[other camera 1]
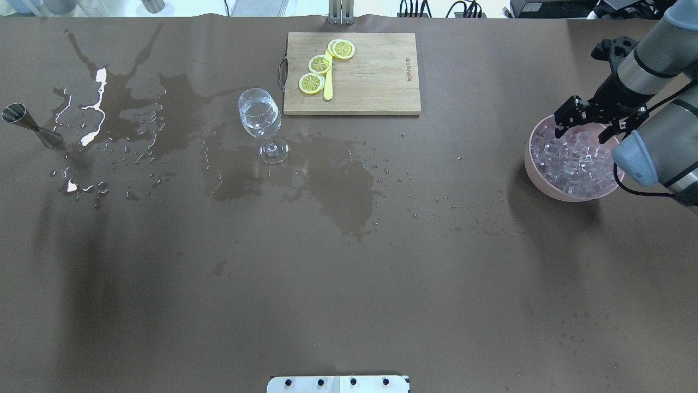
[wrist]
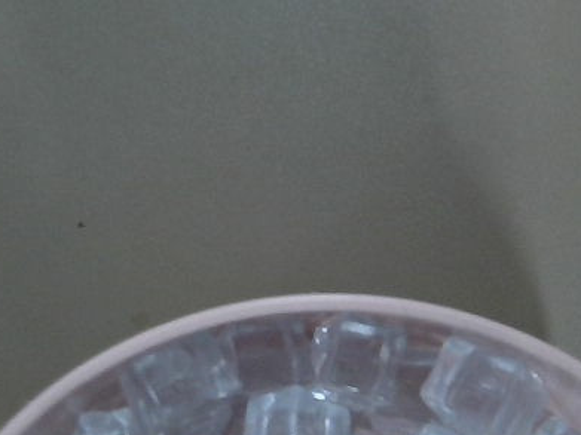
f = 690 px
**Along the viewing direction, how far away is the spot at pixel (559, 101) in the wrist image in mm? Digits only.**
237

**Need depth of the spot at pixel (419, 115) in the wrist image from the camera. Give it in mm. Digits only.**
238

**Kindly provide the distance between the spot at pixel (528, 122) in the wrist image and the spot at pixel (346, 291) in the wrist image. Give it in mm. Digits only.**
84

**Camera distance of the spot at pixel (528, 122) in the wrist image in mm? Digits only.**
237

